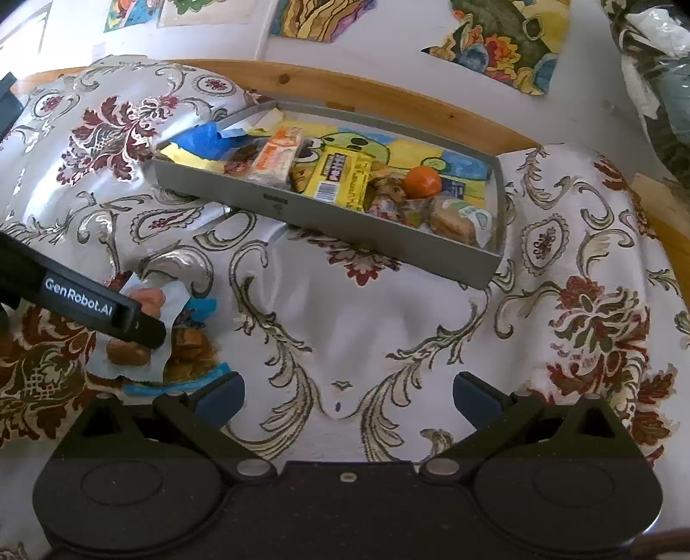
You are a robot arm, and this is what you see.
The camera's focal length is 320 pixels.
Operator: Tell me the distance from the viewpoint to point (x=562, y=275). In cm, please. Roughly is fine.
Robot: 22 centimetres
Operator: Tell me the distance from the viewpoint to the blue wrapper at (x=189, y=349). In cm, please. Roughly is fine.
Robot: 19 centimetres
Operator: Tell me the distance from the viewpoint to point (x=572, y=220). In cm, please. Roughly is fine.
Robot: 24 centimetres
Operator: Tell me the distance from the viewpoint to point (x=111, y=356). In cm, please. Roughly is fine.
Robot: 17 centimetres
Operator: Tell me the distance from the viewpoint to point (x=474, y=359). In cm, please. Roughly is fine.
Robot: 22 centimetres
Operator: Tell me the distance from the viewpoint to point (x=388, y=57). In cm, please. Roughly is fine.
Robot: 46 centimetres
